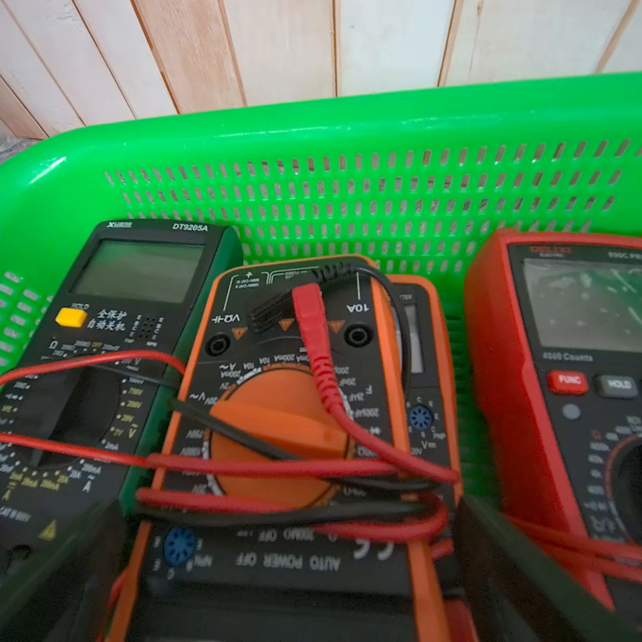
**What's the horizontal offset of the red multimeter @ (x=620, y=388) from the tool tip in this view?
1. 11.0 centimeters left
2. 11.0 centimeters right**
2. 11.0 centimeters right

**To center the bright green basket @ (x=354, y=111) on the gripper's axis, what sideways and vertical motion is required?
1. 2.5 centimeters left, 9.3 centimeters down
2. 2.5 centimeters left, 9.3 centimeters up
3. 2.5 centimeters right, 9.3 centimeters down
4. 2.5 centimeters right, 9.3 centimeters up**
4. 2.5 centimeters right, 9.3 centimeters up

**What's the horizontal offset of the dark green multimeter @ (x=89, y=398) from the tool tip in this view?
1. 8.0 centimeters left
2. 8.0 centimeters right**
1. 8.0 centimeters left

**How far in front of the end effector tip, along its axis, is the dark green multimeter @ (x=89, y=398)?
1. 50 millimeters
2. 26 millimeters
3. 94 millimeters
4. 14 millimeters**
1. 50 millimeters

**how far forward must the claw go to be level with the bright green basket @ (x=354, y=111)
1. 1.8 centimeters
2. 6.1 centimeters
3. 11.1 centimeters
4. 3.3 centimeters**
3. 11.1 centimeters

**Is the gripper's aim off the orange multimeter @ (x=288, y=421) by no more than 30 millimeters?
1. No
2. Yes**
2. Yes

